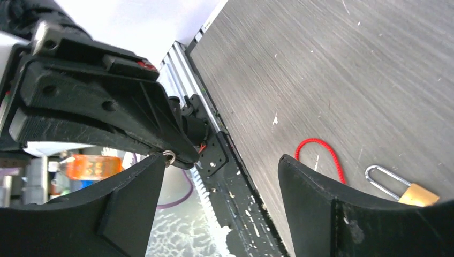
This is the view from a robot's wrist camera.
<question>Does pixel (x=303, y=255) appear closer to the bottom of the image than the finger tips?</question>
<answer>yes</answer>
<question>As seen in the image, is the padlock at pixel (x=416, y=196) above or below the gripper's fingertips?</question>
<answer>below</answer>
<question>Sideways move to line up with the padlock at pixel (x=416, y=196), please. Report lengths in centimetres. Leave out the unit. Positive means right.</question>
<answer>21.6</answer>
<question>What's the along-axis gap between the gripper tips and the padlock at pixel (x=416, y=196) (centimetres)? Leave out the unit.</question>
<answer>2.4</answer>
